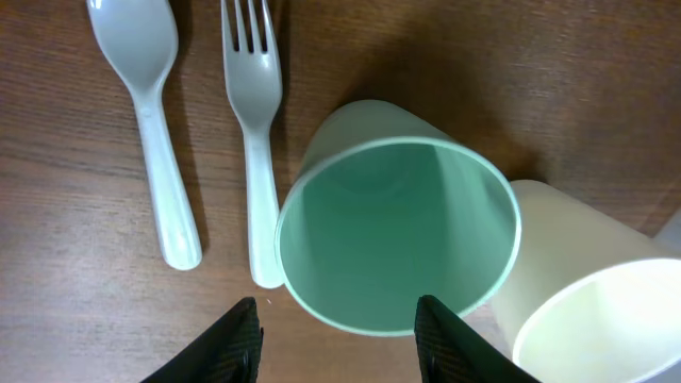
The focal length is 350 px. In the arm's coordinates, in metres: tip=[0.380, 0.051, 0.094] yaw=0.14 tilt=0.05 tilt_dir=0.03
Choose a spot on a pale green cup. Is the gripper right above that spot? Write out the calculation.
Pale green cup: at (398, 228)
Going straight down, the gripper lands at: (332, 176)
Error right in the picture ≈ 0.030 m
Error up in the picture ≈ -0.014 m
Picture right, in the arm's axes = (cos(yaw), sin(yaw)) = (cos(0.14), sin(0.14)) = (0.990, 0.140)
Picture up, in the arm's axes = (-sin(yaw), cos(yaw)) = (-0.140, 0.990)
Move = error right × picture right + error up × picture up = 0.030 × (0.990, 0.140) + (-0.014) × (-0.140, 0.990) = (0.032, -0.010) m
Goal = tip + move = (0.380, 0.051) + (0.032, -0.010) = (0.412, 0.041) m
Length of the move = √(0.032² + (-0.010)²) = 0.034 m
Lined up (within 0.02 m)? 0.034 ≥ 0.02, so no
